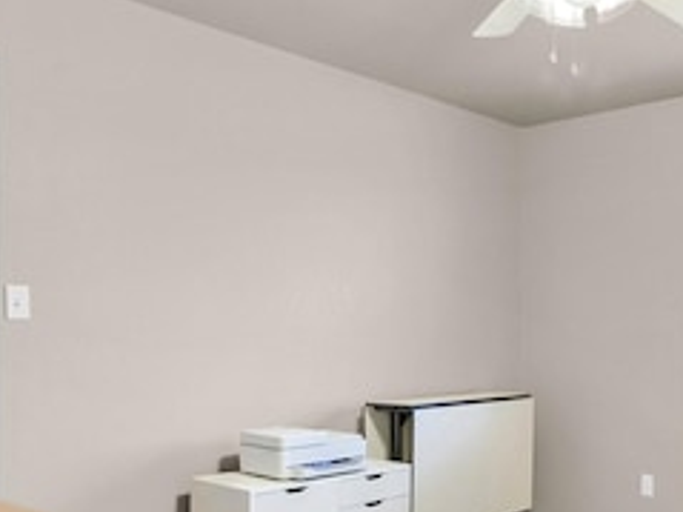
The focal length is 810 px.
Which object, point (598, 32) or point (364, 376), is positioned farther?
point (364, 376)

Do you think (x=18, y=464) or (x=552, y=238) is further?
(x=552, y=238)

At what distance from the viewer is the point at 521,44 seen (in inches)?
137

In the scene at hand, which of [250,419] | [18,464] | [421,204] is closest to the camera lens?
[18,464]

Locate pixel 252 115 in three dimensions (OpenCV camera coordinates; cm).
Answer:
(-33, -58, 376)

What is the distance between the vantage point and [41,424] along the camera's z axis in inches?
123

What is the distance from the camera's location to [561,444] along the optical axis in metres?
4.39

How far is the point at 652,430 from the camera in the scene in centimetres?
395

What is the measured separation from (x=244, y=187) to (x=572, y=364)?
2009 mm

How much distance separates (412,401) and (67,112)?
1856mm

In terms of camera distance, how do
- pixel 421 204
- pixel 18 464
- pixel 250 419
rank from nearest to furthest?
pixel 18 464 → pixel 250 419 → pixel 421 204

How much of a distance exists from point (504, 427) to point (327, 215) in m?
1.40

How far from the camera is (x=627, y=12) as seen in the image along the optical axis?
10.1 feet

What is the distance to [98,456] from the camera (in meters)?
3.23

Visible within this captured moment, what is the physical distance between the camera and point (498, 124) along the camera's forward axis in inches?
187

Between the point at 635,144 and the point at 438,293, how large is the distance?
1.33m

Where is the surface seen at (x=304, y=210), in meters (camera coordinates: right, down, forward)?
(-0.13, -0.19, 3.89)

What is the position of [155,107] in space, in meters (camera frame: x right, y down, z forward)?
(-0.66, -0.55, 3.51)

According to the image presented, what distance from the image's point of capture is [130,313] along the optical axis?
11.1 feet

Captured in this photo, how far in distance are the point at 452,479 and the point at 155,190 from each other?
1.84 metres

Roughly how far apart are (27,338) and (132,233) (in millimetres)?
538

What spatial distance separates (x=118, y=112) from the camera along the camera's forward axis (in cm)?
343
